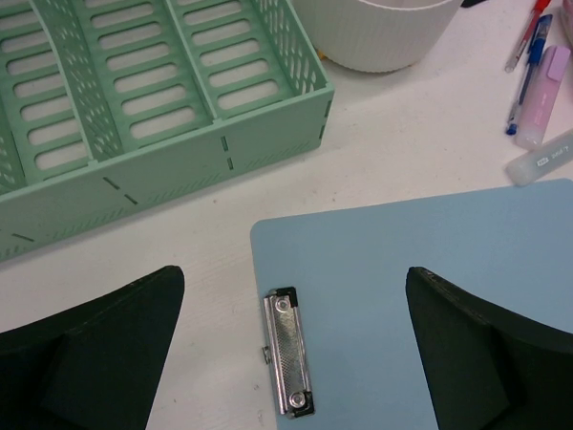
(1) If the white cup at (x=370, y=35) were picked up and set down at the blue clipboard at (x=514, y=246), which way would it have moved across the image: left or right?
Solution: right
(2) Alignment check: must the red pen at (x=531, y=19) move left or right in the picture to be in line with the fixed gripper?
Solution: left
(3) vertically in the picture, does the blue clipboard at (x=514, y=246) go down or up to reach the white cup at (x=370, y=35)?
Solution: up
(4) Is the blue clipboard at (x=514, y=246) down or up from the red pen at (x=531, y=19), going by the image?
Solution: down
